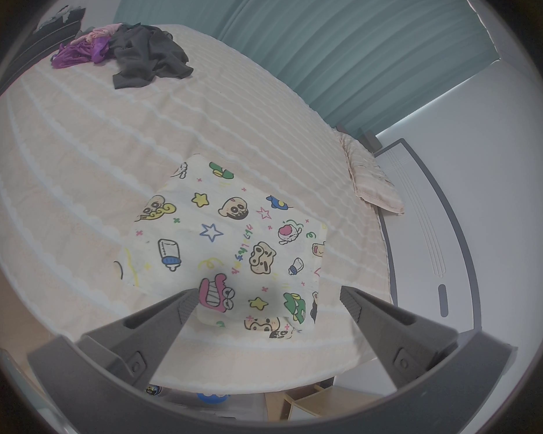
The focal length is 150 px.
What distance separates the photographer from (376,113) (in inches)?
44.56

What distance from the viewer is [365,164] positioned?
2.718ft

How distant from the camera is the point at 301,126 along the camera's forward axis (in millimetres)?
631

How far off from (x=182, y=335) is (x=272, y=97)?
33.22 inches

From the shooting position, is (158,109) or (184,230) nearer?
(184,230)

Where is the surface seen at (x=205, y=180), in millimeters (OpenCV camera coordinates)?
(-100, -55, 213)

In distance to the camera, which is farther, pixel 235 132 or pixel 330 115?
pixel 330 115

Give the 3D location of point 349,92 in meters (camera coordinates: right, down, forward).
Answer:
(0.704, -1.124, 1.017)

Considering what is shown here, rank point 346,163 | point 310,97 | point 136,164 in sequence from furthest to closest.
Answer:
point 310,97 → point 346,163 → point 136,164

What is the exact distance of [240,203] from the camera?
0.233 meters

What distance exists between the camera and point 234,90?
41.7 cm

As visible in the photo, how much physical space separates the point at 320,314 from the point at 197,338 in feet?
0.809

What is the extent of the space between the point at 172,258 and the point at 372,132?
6.080ft

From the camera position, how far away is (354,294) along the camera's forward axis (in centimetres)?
7.7

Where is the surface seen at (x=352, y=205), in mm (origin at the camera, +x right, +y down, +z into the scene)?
(355, -52, 613)

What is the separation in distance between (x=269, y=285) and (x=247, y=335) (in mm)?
87

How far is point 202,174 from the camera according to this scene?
0.214m

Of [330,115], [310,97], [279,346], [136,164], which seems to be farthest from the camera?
[330,115]

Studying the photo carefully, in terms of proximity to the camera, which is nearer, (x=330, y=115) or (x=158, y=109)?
(x=158, y=109)

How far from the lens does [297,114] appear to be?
0.686 meters

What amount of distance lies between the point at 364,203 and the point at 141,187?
0.914m

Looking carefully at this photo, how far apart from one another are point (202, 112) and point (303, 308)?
443mm

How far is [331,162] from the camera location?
0.664 m
